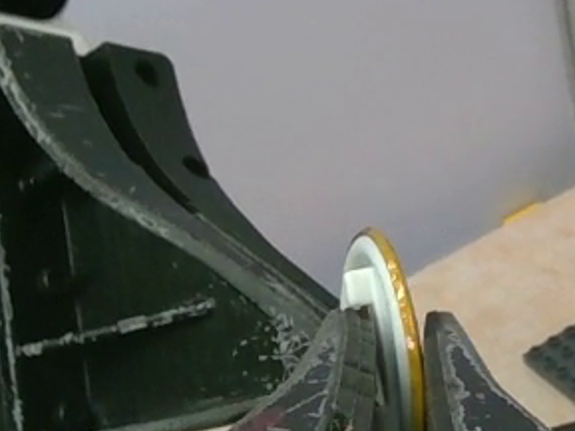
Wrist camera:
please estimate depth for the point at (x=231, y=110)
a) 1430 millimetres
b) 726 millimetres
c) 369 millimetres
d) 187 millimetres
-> b) 726 millimetres
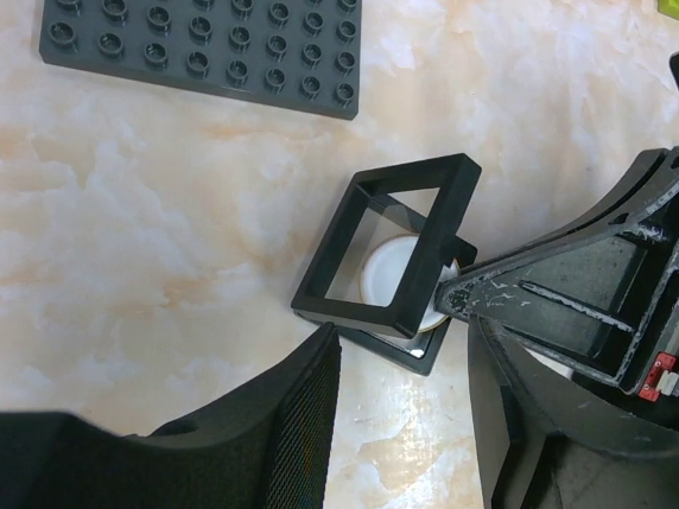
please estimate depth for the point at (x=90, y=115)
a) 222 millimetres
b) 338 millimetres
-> a) 222 millimetres
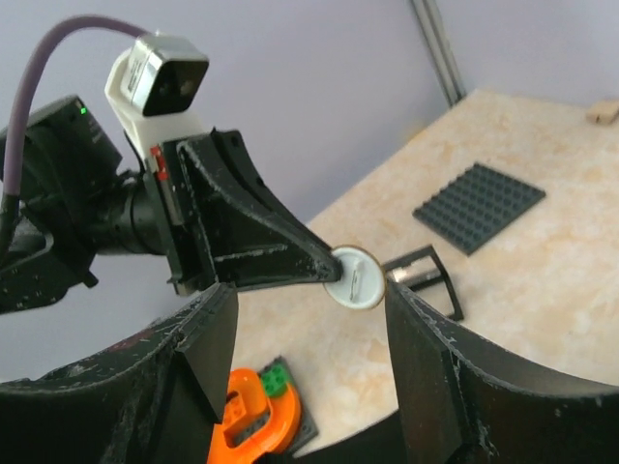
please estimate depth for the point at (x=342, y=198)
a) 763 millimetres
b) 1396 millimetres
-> a) 763 millimetres
